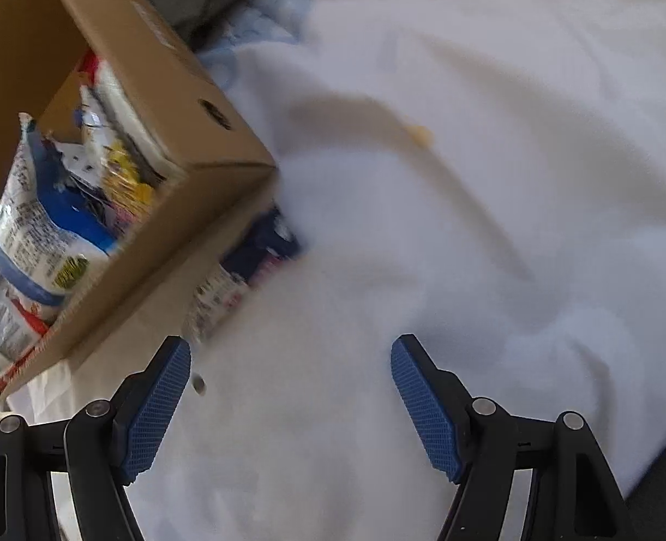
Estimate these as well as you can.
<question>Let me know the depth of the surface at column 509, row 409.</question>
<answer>About 0.11 m</answer>
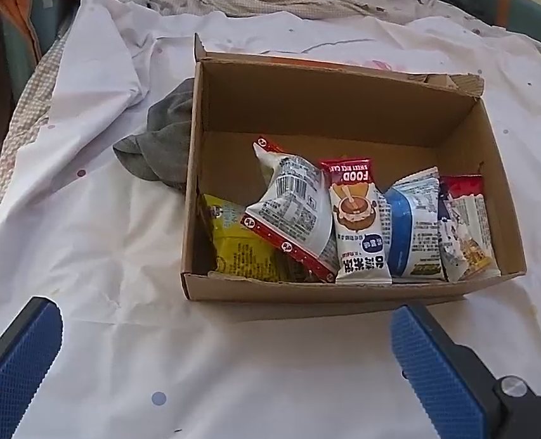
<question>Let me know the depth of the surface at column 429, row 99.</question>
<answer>About 0.35 m</answer>
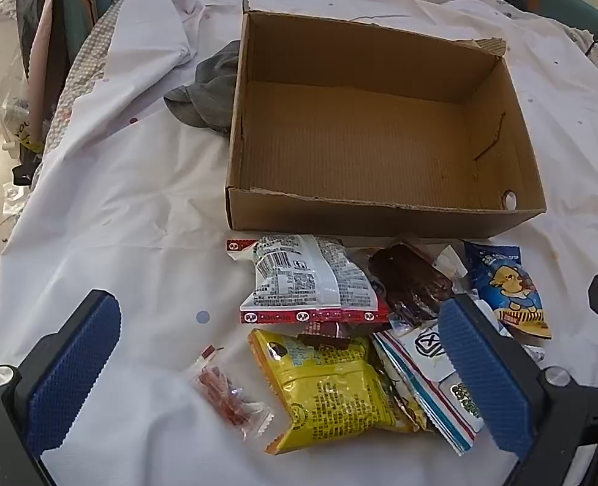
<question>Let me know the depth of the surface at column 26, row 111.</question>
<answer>About 0.55 m</answer>
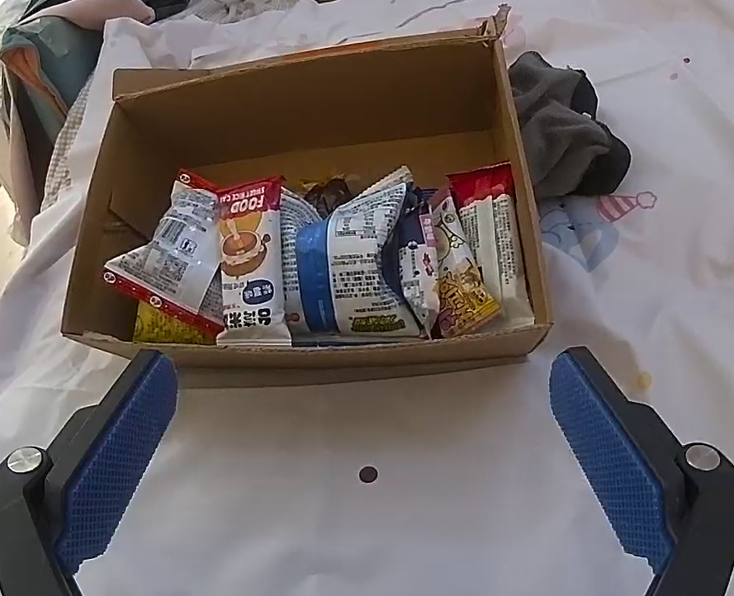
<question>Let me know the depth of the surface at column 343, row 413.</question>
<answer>About 0.30 m</answer>
